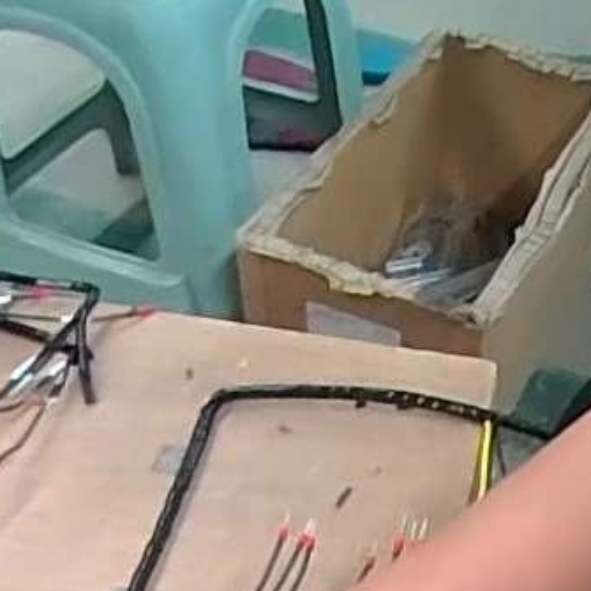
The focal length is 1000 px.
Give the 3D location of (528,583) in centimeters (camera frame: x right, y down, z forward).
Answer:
(8.7, 10.8, 36.3)

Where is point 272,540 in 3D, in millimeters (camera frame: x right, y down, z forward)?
(-13, 146, 594)

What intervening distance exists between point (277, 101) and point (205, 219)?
31.0 centimetres

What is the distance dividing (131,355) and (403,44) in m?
1.033

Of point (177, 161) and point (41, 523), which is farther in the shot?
point (177, 161)

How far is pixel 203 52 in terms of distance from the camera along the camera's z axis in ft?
2.978

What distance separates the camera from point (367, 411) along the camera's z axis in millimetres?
670

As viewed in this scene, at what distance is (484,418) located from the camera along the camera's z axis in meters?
0.664

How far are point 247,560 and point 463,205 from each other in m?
0.734

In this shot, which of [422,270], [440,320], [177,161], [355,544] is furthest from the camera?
[422,270]

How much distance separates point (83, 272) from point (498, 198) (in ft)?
1.676

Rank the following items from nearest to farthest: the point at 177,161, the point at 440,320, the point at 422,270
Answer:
the point at 440,320 < the point at 177,161 < the point at 422,270

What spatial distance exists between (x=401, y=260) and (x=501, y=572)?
84.7 cm

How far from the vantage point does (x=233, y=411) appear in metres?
0.675

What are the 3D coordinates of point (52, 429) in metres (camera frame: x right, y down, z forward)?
(-0.161, 0.090, 0.687)

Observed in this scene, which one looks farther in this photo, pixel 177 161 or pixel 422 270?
pixel 422 270

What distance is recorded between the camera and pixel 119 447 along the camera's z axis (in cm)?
67.7

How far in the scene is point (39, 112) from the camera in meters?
1.582

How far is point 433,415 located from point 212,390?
0.501 feet

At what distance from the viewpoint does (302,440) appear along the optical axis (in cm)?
66.3

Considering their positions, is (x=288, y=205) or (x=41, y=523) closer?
(x=41, y=523)

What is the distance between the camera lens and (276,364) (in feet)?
2.360

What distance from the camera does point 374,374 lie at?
0.679m
